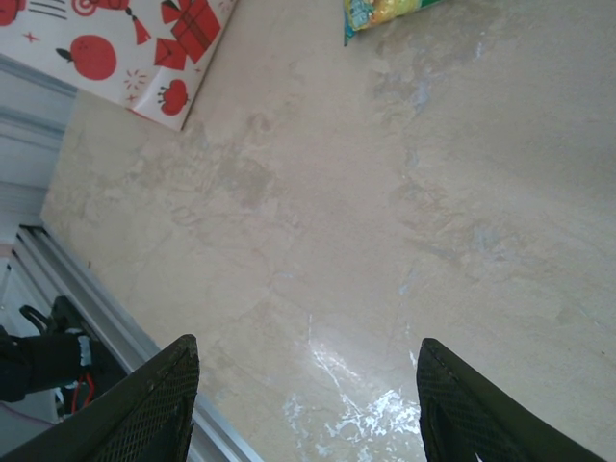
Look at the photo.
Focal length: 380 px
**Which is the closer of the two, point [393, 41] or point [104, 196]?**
point [393, 41]

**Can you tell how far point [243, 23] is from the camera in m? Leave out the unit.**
0.373

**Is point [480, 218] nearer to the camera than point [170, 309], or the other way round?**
point [480, 218]

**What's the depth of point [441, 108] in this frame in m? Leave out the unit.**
0.251

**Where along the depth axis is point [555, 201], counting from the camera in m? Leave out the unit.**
0.208

